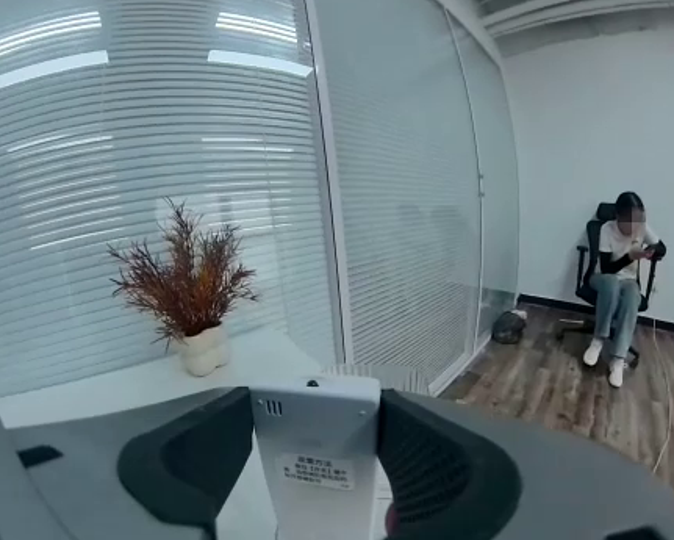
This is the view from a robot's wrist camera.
the surface at (255, 298) or the surface at (246, 191) nearer to camera
[A] the surface at (255, 298) [B] the surface at (246, 191)
Answer: A
Compared to the surface at (233, 113), how much farther from the lens is the surface at (532, 320)?
[A] 50.6 inches [B] 23.1 inches
Answer: A
Please tell me the depth of the surface at (269, 97) as seen from the camera.
[A] 19.4 inches [B] 13.4 inches
Answer: A
Pick the farther one: the surface at (222, 185) or the surface at (269, 235).
[A] the surface at (269, 235) [B] the surface at (222, 185)
Answer: A
